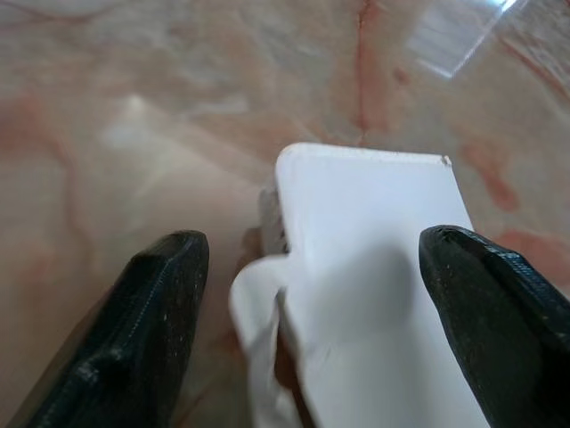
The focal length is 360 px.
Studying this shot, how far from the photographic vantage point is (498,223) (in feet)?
0.527

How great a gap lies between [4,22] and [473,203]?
0.670 feet

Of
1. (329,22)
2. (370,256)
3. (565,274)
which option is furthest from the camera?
(329,22)

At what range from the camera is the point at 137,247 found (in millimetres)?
104

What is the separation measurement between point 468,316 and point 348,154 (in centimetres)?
6.2

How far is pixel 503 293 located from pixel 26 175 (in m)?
0.127

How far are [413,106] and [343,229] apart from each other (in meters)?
0.116

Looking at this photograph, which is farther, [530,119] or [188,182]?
[530,119]

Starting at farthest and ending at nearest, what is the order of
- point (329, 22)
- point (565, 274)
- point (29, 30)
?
1. point (329, 22)
2. point (565, 274)
3. point (29, 30)

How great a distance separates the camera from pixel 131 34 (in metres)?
0.151

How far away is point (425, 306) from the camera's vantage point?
101 millimetres

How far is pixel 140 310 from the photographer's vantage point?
6.1 centimetres

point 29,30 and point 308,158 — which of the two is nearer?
point 308,158

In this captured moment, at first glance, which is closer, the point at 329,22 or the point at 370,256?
the point at 370,256

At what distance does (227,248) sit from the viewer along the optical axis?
0.365 ft

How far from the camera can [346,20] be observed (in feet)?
0.702

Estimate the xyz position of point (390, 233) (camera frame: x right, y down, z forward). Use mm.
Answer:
(31, 7, 110)

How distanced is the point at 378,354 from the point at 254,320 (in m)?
0.034

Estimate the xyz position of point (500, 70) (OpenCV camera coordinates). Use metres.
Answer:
(0.148, -0.098, 0.247)

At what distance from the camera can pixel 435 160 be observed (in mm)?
140

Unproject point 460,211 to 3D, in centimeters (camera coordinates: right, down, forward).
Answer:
(6.5, 0.0, 13.4)

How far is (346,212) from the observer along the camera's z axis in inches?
4.18

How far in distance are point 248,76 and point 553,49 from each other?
0.292m
